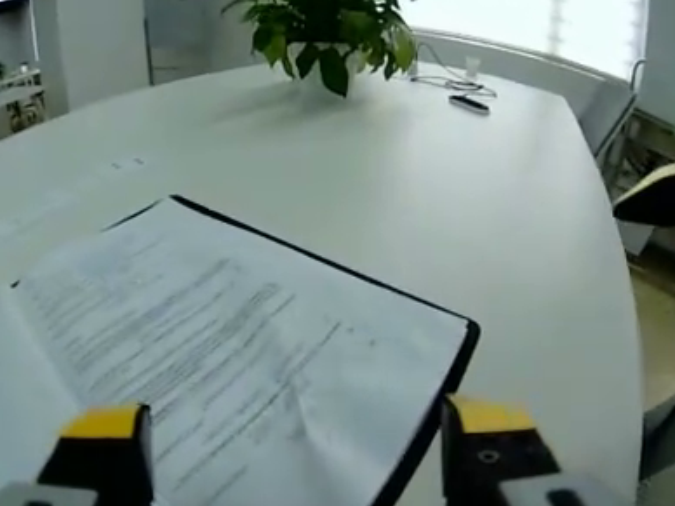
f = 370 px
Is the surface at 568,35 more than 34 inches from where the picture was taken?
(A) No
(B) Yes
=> (B)
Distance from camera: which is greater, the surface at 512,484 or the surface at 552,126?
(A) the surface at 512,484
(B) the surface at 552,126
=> (B)
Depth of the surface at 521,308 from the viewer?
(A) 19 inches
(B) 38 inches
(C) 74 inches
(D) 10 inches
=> (D)
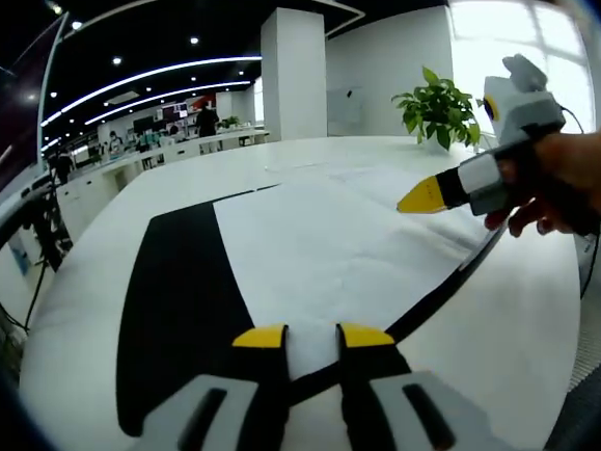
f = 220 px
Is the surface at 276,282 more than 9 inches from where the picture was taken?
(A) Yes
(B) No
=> (B)
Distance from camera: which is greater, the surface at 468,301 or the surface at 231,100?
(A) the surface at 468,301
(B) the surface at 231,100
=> (B)
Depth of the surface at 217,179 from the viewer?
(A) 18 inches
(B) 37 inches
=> (A)
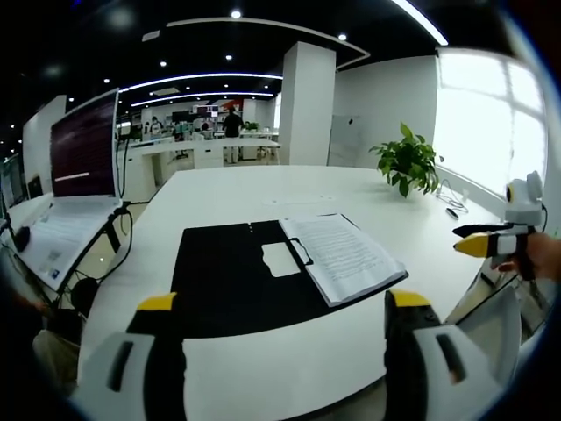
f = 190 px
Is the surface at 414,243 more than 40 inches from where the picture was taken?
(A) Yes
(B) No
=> (B)
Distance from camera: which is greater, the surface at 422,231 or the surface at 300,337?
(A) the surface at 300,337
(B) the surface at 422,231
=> (B)
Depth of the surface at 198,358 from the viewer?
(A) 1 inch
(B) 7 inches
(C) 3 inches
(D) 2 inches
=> (B)
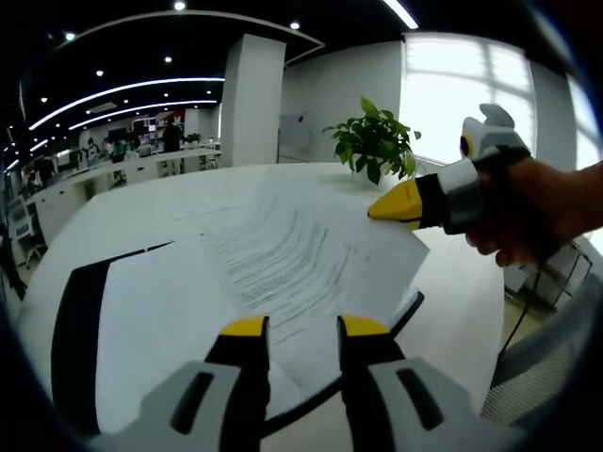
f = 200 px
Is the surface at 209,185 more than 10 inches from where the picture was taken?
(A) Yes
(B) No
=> (A)
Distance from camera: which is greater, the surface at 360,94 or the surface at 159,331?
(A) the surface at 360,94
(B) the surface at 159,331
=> (A)
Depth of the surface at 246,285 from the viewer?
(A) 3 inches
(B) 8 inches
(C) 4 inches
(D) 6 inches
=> (B)
